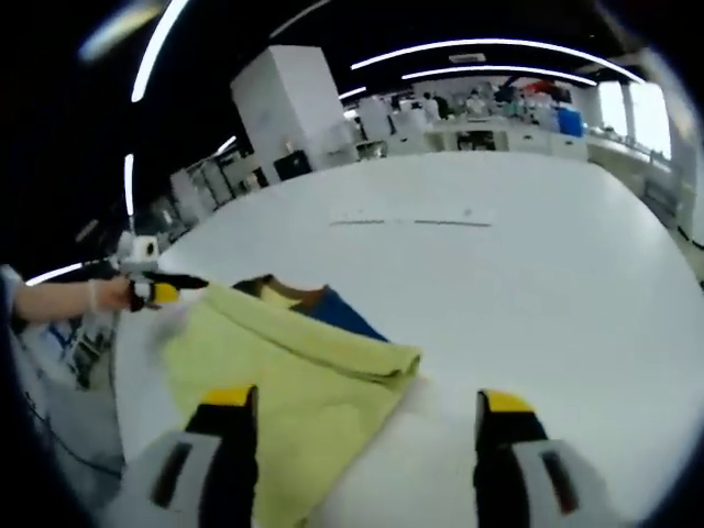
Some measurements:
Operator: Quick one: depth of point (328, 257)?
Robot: 33.6 cm.
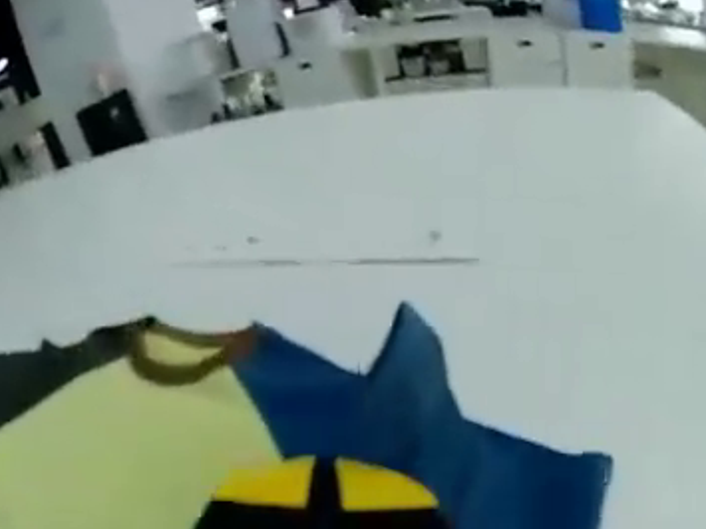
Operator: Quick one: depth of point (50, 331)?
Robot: 39.4 cm.
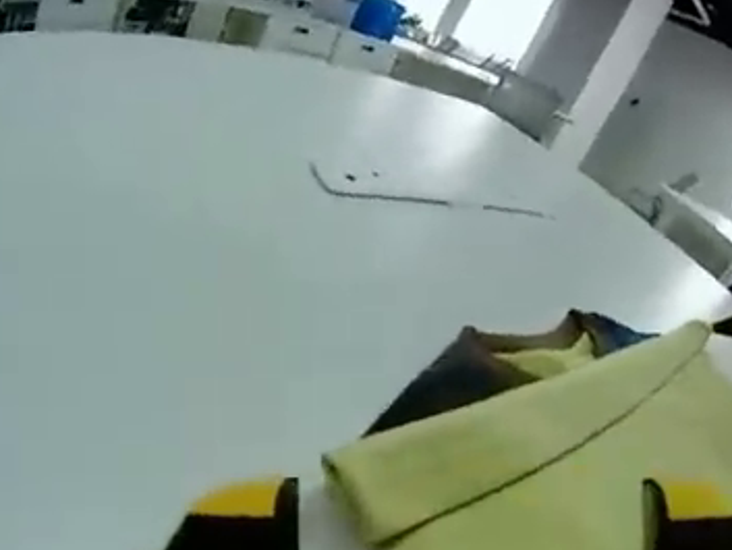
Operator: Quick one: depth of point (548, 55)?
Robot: 403.1 cm.
